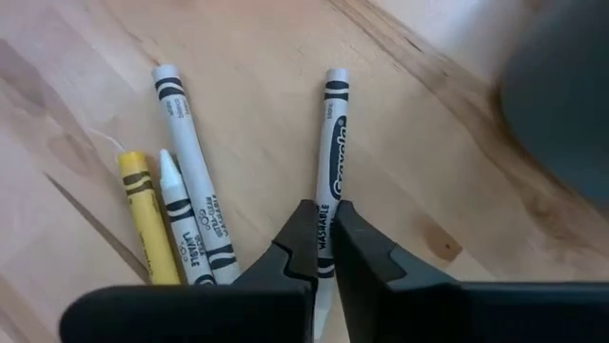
In terms of distance from the camera, does the spot at (275, 247) exceed the white crayon near (330, 153)? Answer yes or no.
No.
In terms of distance from the camera, does the spot at (434, 258) exceed the spot at (376, 300)? Answer yes or no.
Yes.
What's the z-distance of the spot at (89, 180) from the camera?
109 mm.
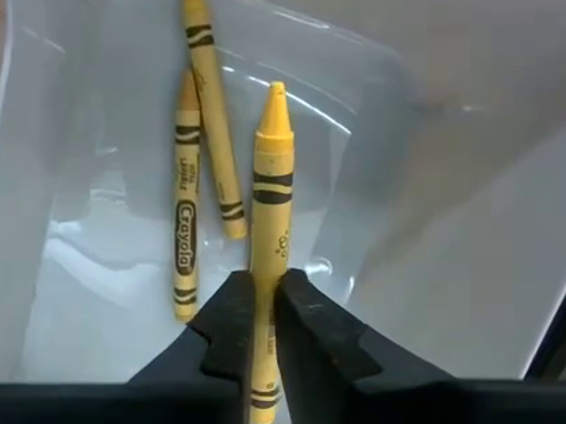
In terms of distance from the camera, does the paper-wrapped shaft near (265, 272) exceed the spot at (368, 141)? Answer yes or no.
No.
In terms of distance from the camera, does the spot at (274, 177) exceed the spot at (392, 226)? Answer yes or no.
No.
What's the z-distance of the yellow crayon near (270, 182) from the camera?
96 mm.
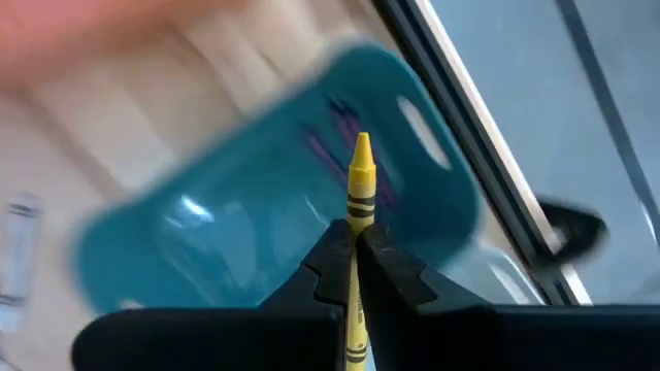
In terms of distance from the camera, does the spot at (361, 300) exceed the spot at (44, 147)? Answer yes or no.
No.
In terms of distance from the camera, does the spot at (149, 170) exceed the yellow crayon near (357, 223)? Answer yes or no.
Yes.
What's the z-distance of the spot at (570, 152) from the camera?
1328 mm.
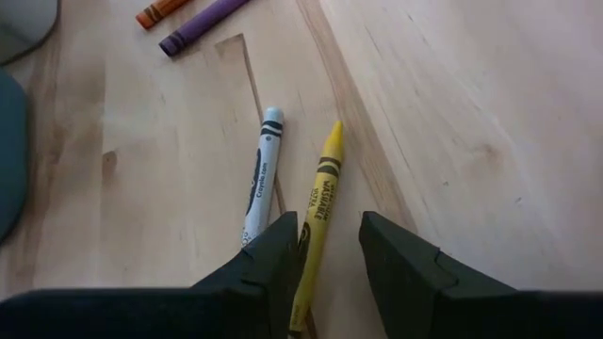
In terms of distance from the camera, does the spot at (440, 240) exceed the spot at (390, 49)? Answer yes or no.
No.
In terms of distance from the camera, does the spot at (34, 227) exceed the white crayon near (261, 176)? Answer yes or no.
Yes.
What's the z-distance of the yellow crayon near (318, 203) from the camera?
111 mm.
